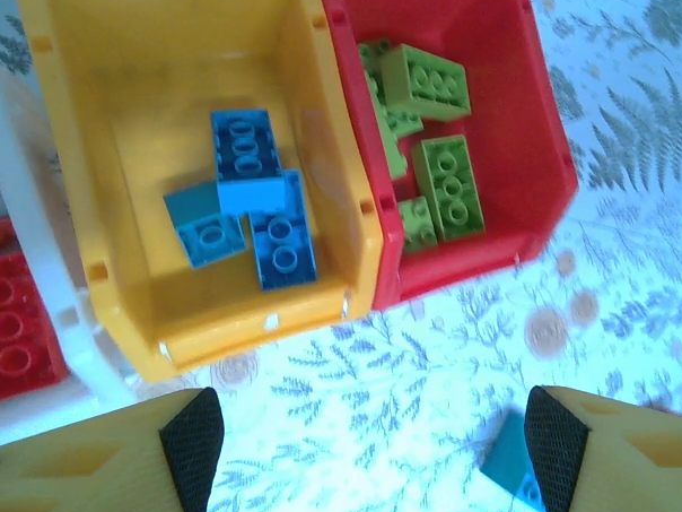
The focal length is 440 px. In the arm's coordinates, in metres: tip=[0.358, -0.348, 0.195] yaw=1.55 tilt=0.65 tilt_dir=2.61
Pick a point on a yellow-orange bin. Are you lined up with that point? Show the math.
Yellow-orange bin: pixel (113, 43)
Spot straight below the gripper: (275, 341)
Gap right in the picture ~ -0.080 m
Gap up in the picture ~ 0.147 m
Picture right, in the arm's axes = (cos(yaw), sin(yaw)) = (cos(1.55), sin(1.55)) = (0.021, 1.000)
Picture up, in the arm's axes = (-sin(yaw), cos(yaw)) = (-1.000, 0.021)
Move = gap right * picture right + gap up * picture up = -0.080 * (0.021, 1.000) + 0.147 * (-1.000, 0.021) = (-0.149, -0.077) m
Goal = tip + move = (0.358, -0.348) + (-0.149, -0.077) = (0.209, -0.425) m
Distance to move = sqrt((-0.149)**2 + (-0.077)**2) = 0.168 m
Lined up (within 0.02 m)? 0.168 >= 0.02, so no
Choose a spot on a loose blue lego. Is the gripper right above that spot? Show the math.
Loose blue lego: pixel (514, 461)
Spot straight below the gripper: (275, 341)
Gap right in the picture ~ 0.161 m
Gap up in the picture ~ -0.090 m
Picture right, in the arm's axes = (cos(yaw), sin(yaw)) = (cos(1.55), sin(1.55)) = (0.021, 1.000)
Picture up, in the arm's axes = (-sin(yaw), cos(yaw)) = (-1.000, 0.021)
Move = gap right * picture right + gap up * picture up = 0.161 * (0.021, 1.000) + (-0.090) * (-1.000, 0.021) = (0.093, 0.159) m
Goal = tip + move = (0.358, -0.348) + (0.093, 0.159) = (0.451, -0.189) m
Distance to move = sqrt(0.093**2 + 0.159**2) = 0.184 m
Lined up (within 0.02 m)? 0.184 >= 0.02, so no
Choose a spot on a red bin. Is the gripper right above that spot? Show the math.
Red bin: pixel (497, 20)
Spot straight below the gripper: (275, 341)
Gap right in the picture ~ 0.125 m
Gap up in the picture ~ 0.185 m
Picture right, in the arm's axes = (cos(yaw), sin(yaw)) = (cos(1.55), sin(1.55)) = (0.021, 1.000)
Picture up, in the arm's axes = (-sin(yaw), cos(yaw)) = (-1.000, 0.021)
Move = gap right * picture right + gap up * picture up = 0.125 * (0.021, 1.000) + 0.185 * (-1.000, 0.021) = (-0.182, 0.129) m
Goal = tip + move = (0.358, -0.348) + (-0.182, 0.129) = (0.176, -0.219) m
Distance to move = sqrt((-0.182)**2 + 0.129**2) = 0.223 m
Lined up (within 0.02 m)? 0.223 >= 0.02, so no
